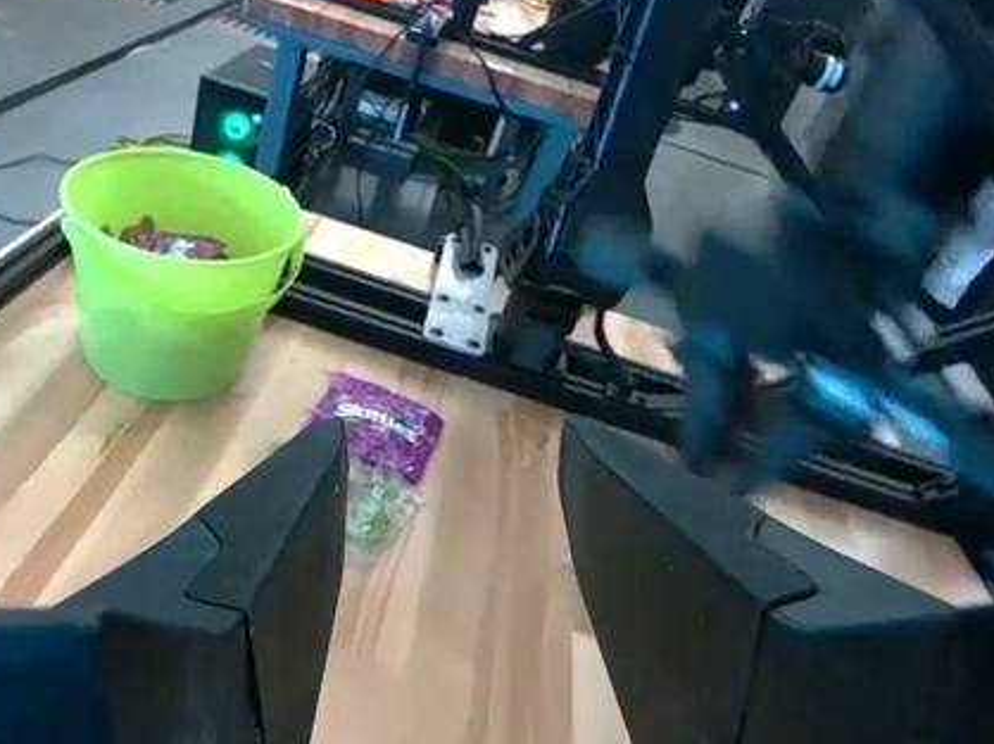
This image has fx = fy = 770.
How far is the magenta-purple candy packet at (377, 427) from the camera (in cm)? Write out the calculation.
Real size ≈ 8.2 cm
Opposite edges: (320, 403), (431, 451)
Apparent size = √((431 − 320)² + (451 − 403)²) = 121 px
Depth = focal length × real size / apparent size = 770 × 8.2 / 121 = 52.2 cm
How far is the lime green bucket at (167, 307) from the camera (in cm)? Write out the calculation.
Real size ≈ 12.9 cm
Opposite edges: (74, 274), (296, 274)
Apparent size = 296 − 74 = 222 px
Depth = focal length × real size / apparent size = 770 × 12.9 / 222 = 44.7 cm
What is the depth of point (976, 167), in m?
0.247
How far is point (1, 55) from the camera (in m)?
3.236
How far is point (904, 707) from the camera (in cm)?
4.6
